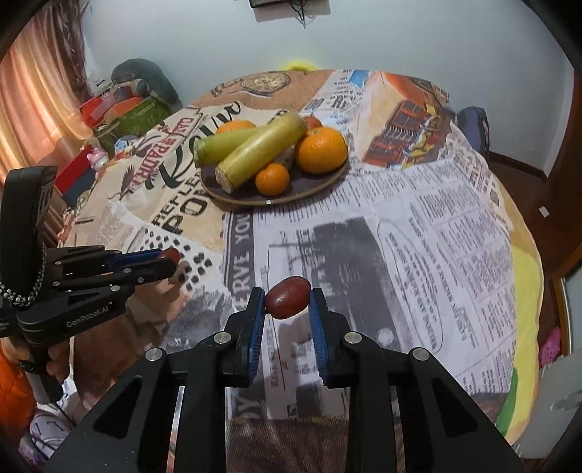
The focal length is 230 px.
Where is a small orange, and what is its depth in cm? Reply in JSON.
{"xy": [271, 181], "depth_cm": 22.7}
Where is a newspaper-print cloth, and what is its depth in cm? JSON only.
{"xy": [407, 247], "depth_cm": 18.4}
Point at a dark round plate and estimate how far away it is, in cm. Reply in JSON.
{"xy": [245, 197], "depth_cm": 24.4}
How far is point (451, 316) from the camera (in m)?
0.136
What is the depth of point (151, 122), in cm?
120.5
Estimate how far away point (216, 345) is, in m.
0.074
